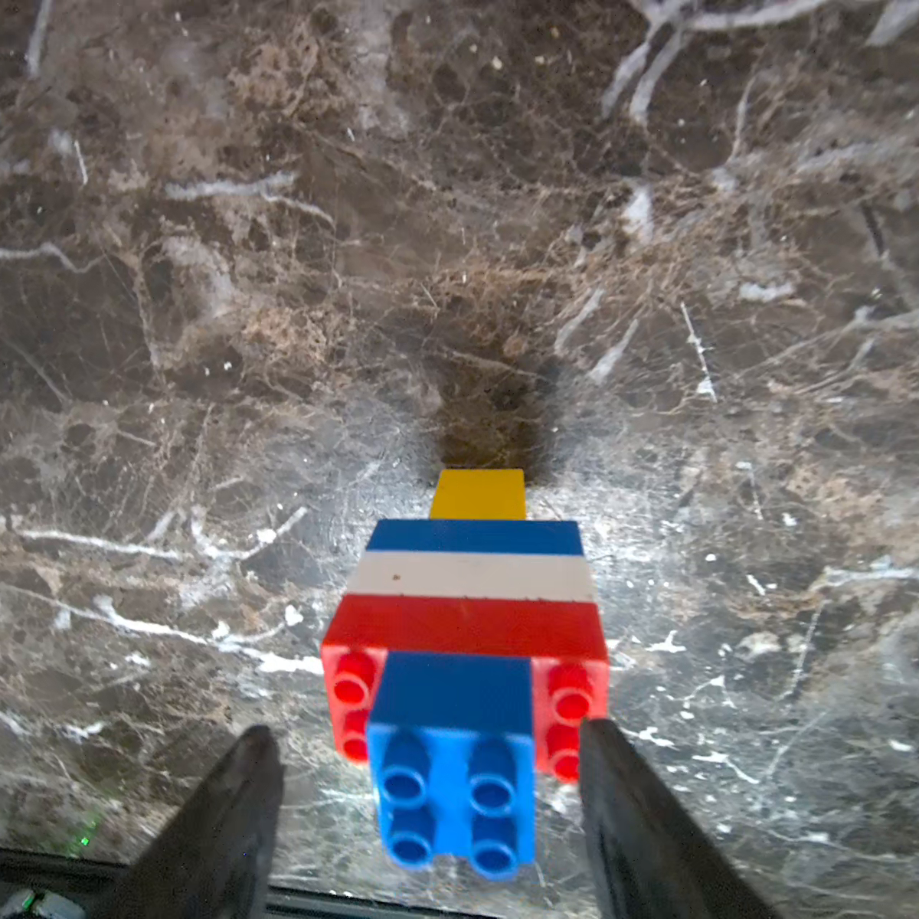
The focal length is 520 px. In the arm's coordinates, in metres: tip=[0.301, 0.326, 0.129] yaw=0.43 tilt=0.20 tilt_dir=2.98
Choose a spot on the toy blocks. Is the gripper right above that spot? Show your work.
Toy blocks: pixel (472, 604)
Where the gripper would land: (434, 744)
Error right in the image ≈ 0.004 m
Error up in the image ≈ 0.005 m
Image right, in the arm's axes = (cos(yaw), sin(yaw)) = (cos(0.43), sin(0.43)) = (0.909, 0.417)
Image up, in the arm's axes = (-sin(yaw), cos(yaw)) = (-0.417, 0.909)
Move = error right · image right + error up · image up = 0.004 · (0.909, 0.417) + 0.005 · (-0.417, 0.909) = (0.002, 0.006) m
New position = tip + move = (0.301, 0.326) + (0.002, 0.006) = (0.303, 0.332) m
Length of the move = √(0.002² + 0.006²) = 0.006 m
Lined up (within 0.02 m)? 0.006 < 0.02, so yes
